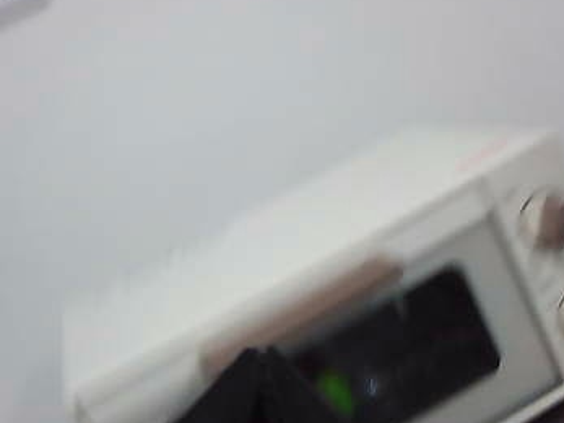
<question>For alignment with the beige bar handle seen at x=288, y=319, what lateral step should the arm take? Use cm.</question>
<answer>1.6 to the right</answer>
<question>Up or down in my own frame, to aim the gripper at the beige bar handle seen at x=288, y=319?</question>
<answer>down</answer>
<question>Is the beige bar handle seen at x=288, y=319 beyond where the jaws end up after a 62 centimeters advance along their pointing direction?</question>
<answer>Nope.</answer>
